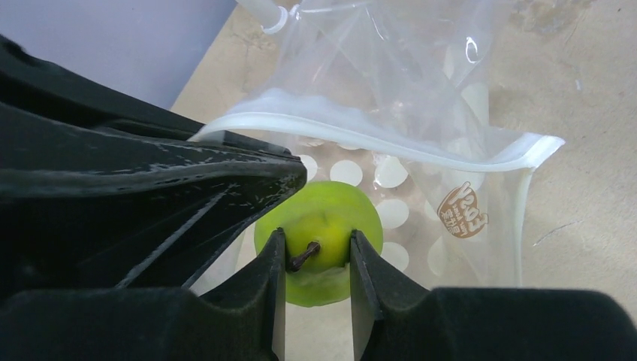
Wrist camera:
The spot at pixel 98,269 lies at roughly 80 mm from the camera.
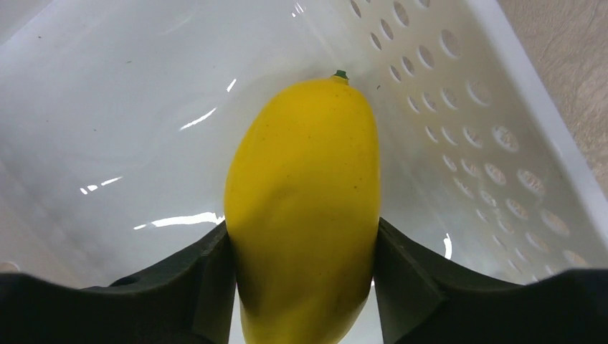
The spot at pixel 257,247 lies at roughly 115 mm from the camera.
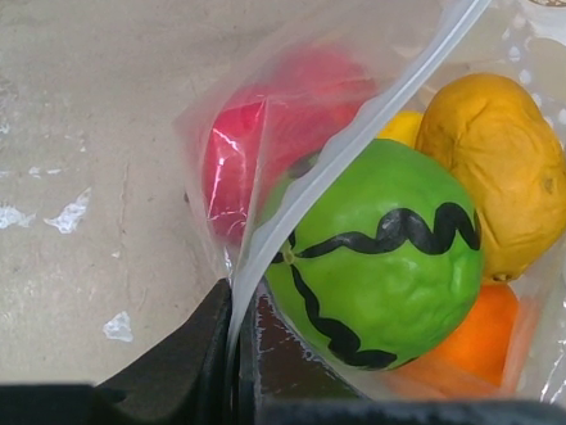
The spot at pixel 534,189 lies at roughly 205 mm from the camera.
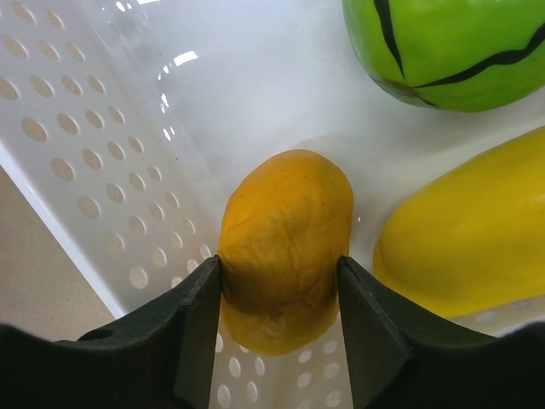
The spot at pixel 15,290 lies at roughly 235 mm from the camera.
